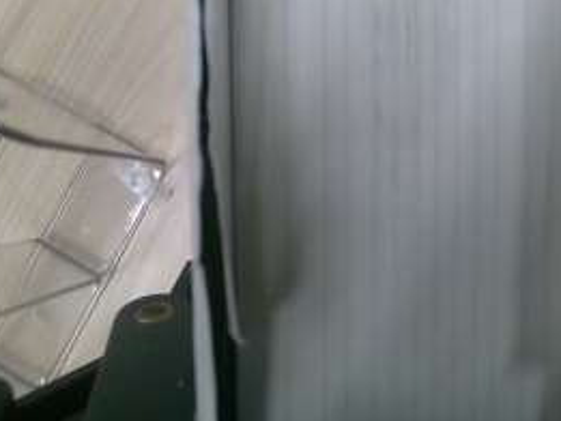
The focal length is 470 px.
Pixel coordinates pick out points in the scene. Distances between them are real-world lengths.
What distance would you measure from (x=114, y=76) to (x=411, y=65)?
257 mm

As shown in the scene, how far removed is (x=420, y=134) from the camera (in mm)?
63

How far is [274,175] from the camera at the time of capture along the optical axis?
0.065 m

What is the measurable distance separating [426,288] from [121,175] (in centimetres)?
25.2

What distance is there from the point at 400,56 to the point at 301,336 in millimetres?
41

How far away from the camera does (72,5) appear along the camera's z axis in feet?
0.927

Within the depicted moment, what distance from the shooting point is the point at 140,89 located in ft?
0.925

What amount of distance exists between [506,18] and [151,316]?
6.8 centimetres

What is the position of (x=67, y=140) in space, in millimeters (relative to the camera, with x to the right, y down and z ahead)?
(-128, -42, 288)

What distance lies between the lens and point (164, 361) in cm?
6.5

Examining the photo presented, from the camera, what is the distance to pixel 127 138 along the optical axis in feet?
0.933

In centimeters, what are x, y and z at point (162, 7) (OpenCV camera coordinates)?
(-7.0, -12.1, 27.8)

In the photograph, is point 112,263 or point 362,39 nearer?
point 362,39

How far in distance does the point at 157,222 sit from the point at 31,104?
105 mm

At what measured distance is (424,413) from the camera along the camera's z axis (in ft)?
0.214

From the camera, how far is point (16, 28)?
11.27 inches

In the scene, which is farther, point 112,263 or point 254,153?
point 112,263

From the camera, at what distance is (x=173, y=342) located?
6.8cm

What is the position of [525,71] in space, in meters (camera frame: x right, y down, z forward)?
(0.033, -0.019, 0.061)
